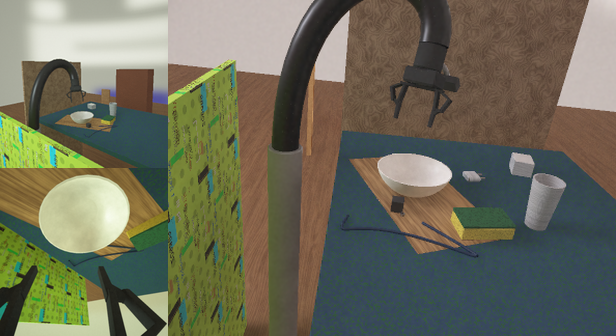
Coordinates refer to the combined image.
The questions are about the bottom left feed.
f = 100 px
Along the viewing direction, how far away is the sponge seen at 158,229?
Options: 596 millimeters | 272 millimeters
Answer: 272 millimeters
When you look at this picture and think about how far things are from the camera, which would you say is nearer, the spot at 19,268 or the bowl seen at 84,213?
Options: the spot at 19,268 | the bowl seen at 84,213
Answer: the bowl seen at 84,213
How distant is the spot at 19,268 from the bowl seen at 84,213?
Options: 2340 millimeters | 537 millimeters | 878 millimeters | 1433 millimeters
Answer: 537 millimeters
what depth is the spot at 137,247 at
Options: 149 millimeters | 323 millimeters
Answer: 323 millimeters
